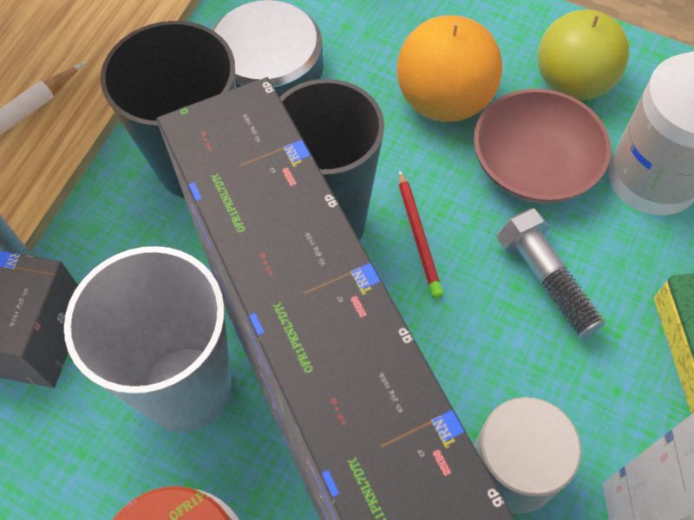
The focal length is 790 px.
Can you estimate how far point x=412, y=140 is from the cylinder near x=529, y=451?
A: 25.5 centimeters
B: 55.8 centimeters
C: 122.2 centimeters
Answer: A: 25.5 centimeters
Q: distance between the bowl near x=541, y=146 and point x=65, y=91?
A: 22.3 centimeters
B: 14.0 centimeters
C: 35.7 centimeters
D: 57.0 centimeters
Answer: C: 35.7 centimeters
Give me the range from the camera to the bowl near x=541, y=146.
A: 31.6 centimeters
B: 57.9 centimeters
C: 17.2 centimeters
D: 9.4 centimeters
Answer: B: 57.9 centimeters
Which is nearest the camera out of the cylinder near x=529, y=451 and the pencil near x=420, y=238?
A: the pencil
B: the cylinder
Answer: B: the cylinder
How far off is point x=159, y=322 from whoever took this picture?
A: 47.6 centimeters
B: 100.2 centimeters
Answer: A: 47.6 centimeters
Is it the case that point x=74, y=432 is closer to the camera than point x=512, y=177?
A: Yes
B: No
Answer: A: Yes
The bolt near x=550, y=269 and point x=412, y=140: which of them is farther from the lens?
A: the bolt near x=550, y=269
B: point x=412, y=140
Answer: B: point x=412, y=140
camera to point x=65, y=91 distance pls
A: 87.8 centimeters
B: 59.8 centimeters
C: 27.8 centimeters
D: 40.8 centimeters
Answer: B: 59.8 centimeters
